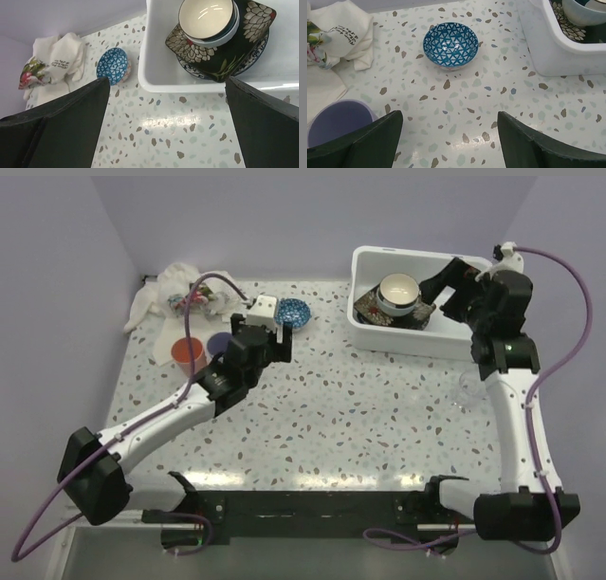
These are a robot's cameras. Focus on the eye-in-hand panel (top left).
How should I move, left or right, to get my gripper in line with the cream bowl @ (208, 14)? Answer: Right
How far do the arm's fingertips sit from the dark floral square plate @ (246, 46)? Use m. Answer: About 0.314 m
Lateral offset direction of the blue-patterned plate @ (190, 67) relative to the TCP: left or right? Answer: Right
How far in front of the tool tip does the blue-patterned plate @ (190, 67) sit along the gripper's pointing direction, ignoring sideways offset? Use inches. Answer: About 7.7 in
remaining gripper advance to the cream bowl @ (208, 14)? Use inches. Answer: About 9.1 in
